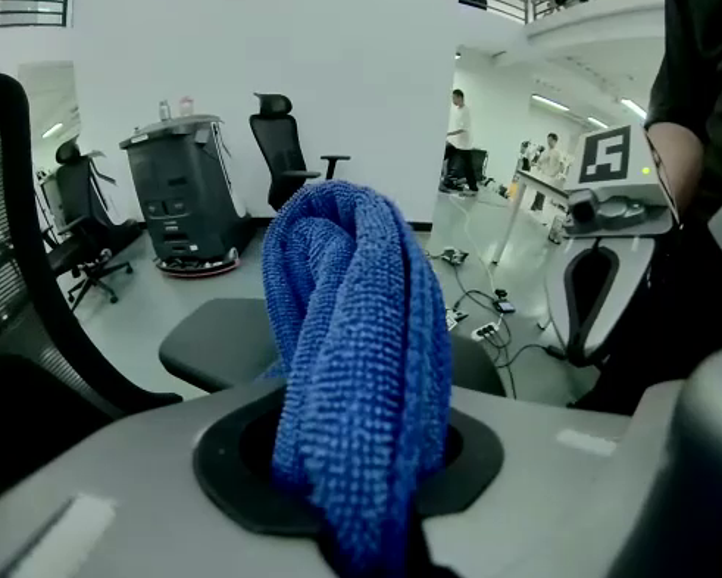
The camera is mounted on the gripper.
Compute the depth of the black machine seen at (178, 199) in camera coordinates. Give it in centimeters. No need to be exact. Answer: roughly 101 centimeters
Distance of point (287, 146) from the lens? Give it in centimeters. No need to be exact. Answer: roughly 134 centimeters
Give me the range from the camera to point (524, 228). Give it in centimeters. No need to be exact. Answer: roughly 238 centimeters
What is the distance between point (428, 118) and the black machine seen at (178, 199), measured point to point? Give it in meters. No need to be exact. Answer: roughly 1.88 meters
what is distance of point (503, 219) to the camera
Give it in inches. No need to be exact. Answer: roughly 98 inches
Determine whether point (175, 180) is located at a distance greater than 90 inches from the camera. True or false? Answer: false
